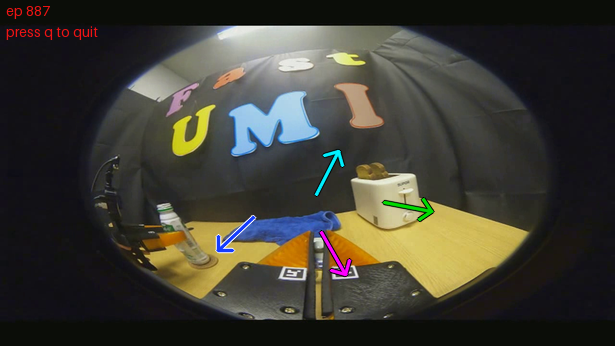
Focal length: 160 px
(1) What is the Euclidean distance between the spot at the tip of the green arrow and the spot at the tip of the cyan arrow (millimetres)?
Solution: 391mm
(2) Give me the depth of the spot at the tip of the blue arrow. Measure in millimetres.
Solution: 381mm
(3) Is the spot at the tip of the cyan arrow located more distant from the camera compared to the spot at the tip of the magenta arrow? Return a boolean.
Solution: true
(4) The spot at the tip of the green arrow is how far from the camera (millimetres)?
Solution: 345mm
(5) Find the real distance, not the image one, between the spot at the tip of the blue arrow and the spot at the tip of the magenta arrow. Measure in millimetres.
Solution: 444mm
